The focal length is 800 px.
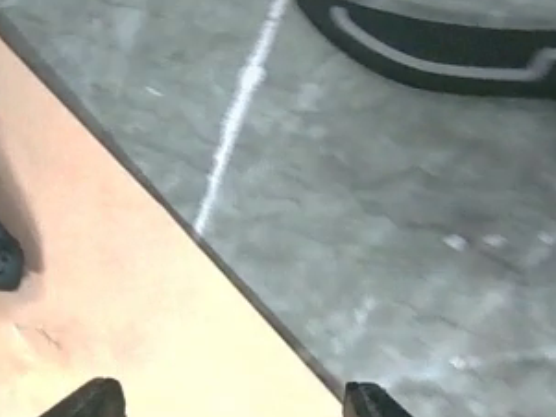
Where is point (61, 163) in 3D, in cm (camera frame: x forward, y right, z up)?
(23.5, -6.3, 1.3)

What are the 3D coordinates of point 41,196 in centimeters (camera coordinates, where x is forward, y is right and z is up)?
(23.7, -7.0, 0.3)

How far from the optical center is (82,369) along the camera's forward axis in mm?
243

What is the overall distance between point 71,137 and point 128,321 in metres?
0.057

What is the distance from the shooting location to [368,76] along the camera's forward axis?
0.223 metres

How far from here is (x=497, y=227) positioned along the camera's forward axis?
0.734ft

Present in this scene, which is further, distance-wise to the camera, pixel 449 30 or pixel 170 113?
pixel 170 113

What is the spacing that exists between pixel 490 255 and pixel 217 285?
7.8 cm

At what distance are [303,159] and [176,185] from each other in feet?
0.124

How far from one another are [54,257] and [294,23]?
9.7cm

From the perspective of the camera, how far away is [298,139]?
22.8 cm

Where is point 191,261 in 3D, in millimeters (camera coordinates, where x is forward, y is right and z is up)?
(235, -26, -16)

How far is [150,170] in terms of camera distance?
234 mm

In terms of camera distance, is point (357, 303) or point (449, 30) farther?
point (357, 303)

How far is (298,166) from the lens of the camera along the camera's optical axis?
0.229 metres

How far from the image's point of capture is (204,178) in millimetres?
232

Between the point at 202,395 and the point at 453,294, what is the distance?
0.081m

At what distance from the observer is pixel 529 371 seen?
0.749 feet

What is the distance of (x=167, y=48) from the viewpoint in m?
0.229

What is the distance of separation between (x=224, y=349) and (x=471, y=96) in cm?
10.0
